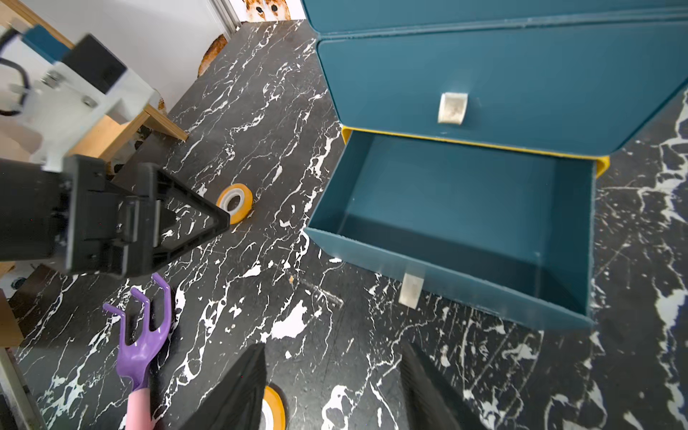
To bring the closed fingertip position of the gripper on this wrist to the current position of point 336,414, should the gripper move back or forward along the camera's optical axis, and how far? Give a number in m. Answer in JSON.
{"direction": "forward", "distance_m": 0.100}

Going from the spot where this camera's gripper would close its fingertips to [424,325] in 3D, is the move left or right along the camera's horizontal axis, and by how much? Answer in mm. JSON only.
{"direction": "right", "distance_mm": 77}

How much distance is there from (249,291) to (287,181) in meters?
0.138

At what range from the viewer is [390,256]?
17.3 cm

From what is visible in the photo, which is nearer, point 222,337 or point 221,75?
point 222,337

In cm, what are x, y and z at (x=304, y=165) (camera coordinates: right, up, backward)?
(-4.1, 6.7, -32.6)

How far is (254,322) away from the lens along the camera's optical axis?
24.9 centimetres

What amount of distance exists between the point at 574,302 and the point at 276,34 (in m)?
0.619

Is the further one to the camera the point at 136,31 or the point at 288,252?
the point at 136,31

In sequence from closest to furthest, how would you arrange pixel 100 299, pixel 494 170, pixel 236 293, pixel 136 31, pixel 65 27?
1. pixel 494 170
2. pixel 236 293
3. pixel 100 299
4. pixel 65 27
5. pixel 136 31

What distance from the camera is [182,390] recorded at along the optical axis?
0.241 metres

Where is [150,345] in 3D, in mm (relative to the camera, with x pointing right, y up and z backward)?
(-199, -130, -261)

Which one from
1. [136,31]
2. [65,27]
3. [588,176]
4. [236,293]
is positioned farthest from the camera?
[136,31]

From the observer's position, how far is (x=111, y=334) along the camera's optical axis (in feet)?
0.976

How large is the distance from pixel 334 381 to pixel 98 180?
22.5 centimetres

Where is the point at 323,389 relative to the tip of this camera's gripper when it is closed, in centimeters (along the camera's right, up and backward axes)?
(-0.9, -8.6, -11.0)

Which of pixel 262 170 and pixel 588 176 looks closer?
pixel 588 176

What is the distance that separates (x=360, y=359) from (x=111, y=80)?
29.1 cm

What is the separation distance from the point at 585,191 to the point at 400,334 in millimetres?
163

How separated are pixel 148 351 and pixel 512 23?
387 mm

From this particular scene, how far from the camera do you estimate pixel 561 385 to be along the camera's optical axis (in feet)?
0.543

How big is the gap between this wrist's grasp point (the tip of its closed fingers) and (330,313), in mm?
140

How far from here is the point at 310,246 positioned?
0.884 feet

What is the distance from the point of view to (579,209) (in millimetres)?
163

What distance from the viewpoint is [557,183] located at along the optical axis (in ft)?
0.689

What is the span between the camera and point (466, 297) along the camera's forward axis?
7.10 inches

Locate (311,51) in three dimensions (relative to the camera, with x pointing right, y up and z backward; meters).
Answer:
(-0.042, 0.291, -0.449)
